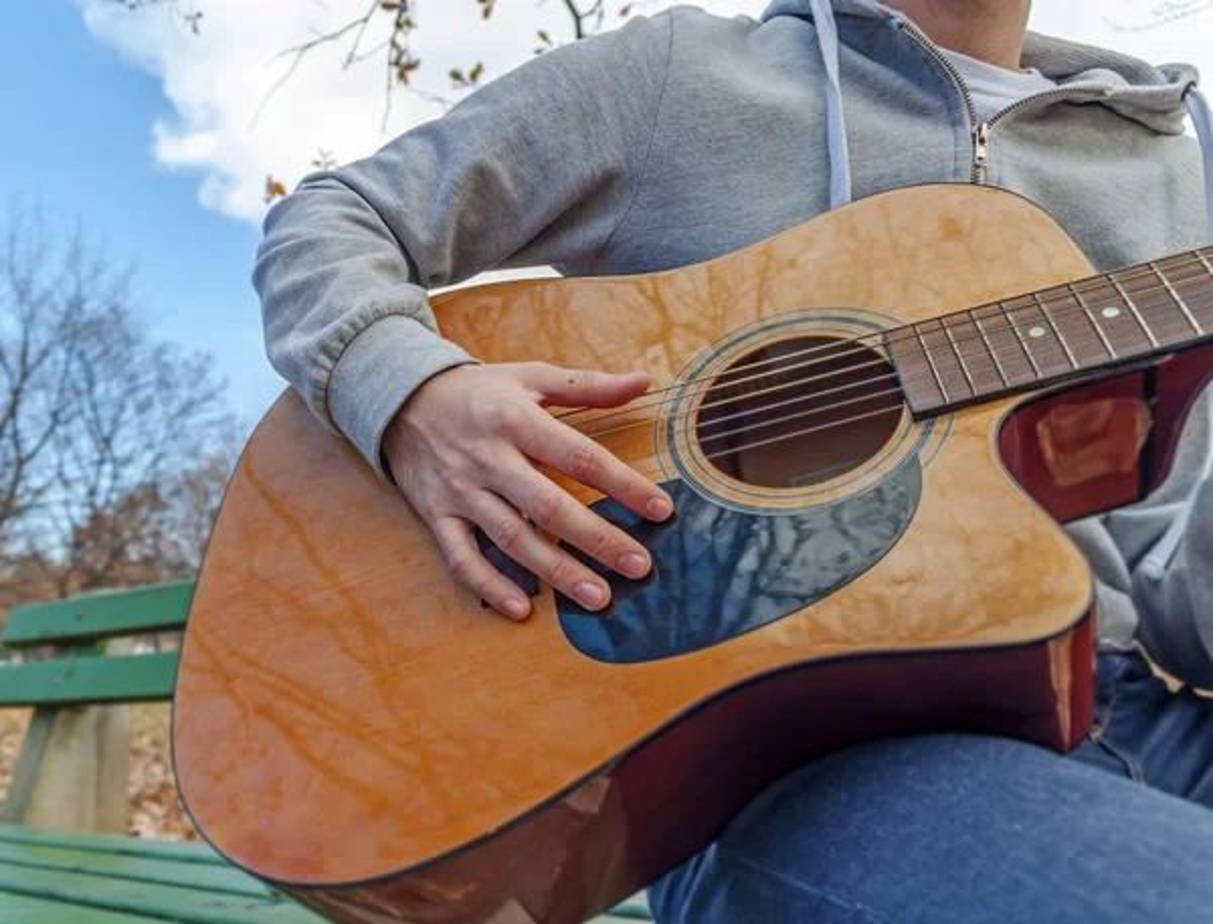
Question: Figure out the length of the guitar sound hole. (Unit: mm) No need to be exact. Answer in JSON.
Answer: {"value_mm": 100}

